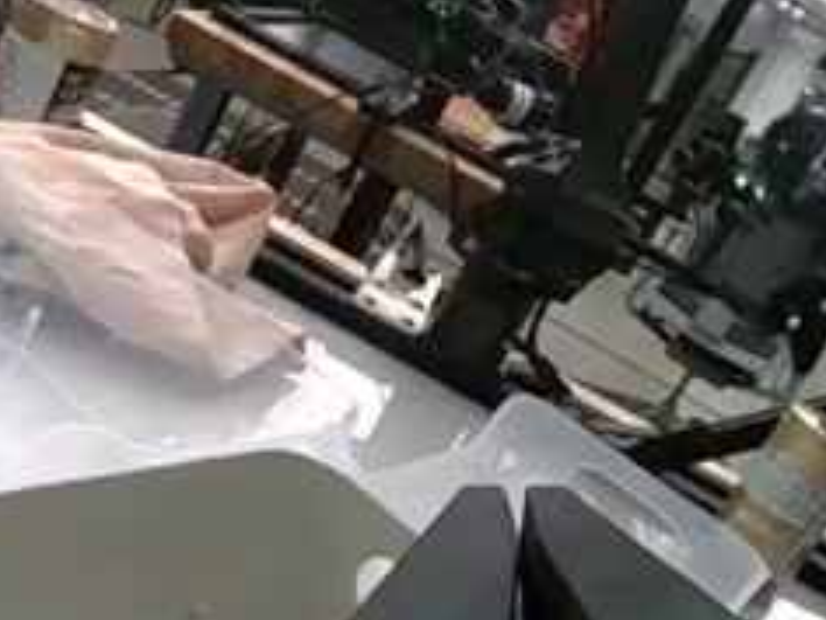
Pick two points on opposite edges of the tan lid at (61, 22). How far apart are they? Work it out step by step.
Physical span ≈ 5.7 cm
Endpoints: (16, 0), (110, 47)
Apparent span = √((110 − 16)² + (47 − 0)²) = 105 px
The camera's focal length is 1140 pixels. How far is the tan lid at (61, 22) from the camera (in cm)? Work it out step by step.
Distance = focal length × physical span ÷ apparent span = 1140 × 5.7 ÷ 105 = 61.9 cm
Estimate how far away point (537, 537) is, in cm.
9.2
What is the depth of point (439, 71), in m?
1.957
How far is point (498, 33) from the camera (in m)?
1.993
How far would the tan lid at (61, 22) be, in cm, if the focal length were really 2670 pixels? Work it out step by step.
Distance = focal length × physical span ÷ apparent span = 2670 × 5.7 ÷ 105 = 144.9 cm
